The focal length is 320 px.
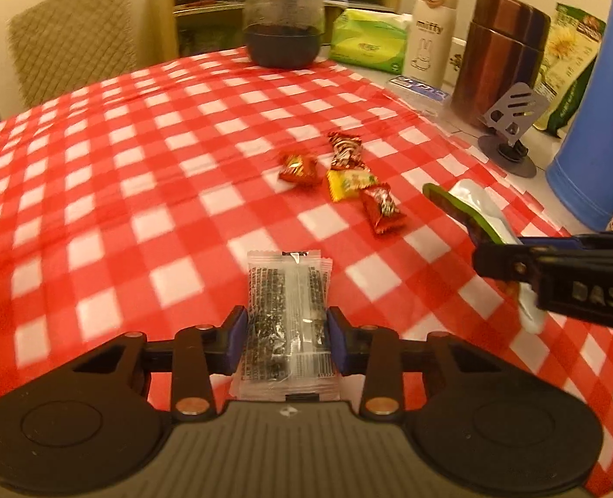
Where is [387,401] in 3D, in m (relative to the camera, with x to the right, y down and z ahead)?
(0.018, 0.033, 0.064)

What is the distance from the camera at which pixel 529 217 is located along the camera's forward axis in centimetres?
26.1

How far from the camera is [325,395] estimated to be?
13.0 centimetres

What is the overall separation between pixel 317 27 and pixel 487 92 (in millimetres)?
268

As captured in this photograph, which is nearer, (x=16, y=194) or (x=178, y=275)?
(x=178, y=275)

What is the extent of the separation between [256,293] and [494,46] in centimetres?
41.3

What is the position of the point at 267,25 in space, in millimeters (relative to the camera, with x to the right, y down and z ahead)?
(-52, -325, 387)

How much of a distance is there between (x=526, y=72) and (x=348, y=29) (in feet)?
1.011

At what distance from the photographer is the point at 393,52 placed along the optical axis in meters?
0.465

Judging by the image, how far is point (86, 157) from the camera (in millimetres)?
265

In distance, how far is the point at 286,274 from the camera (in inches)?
6.55

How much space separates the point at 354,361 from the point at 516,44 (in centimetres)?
42.8

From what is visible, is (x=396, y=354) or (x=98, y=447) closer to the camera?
(x=98, y=447)

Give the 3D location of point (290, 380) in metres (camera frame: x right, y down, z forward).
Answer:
(-0.006, 0.057, 0.133)

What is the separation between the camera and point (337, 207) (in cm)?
24.3

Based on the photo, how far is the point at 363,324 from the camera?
0.181 m

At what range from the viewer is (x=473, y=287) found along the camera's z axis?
0.203 meters

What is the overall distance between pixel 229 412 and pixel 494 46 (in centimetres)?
45.9

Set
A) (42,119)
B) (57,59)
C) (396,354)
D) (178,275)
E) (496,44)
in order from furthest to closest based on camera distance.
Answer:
(57,59) → (42,119) → (496,44) → (178,275) → (396,354)

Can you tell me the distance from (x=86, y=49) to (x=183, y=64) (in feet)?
2.088

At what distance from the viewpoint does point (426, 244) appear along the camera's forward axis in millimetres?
226

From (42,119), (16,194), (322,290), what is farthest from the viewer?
(42,119)
